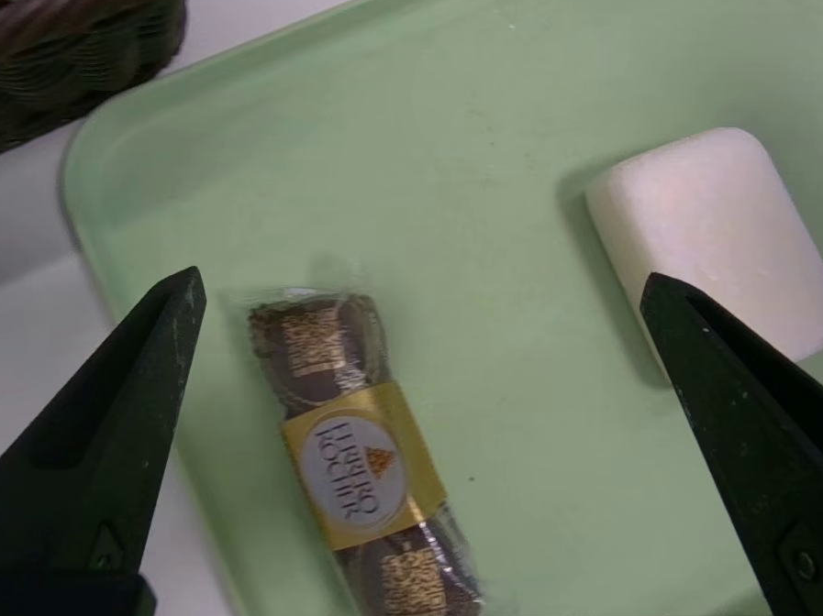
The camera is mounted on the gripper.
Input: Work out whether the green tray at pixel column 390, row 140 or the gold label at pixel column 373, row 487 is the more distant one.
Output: The green tray is further away.
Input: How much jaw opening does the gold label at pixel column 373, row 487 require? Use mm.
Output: 40 millimetres, roughly.
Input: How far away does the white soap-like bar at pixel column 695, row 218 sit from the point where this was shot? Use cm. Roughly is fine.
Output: Its depth is about 20 centimetres.
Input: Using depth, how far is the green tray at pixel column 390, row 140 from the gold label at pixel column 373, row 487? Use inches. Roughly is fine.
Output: Somewhere around 5 inches.
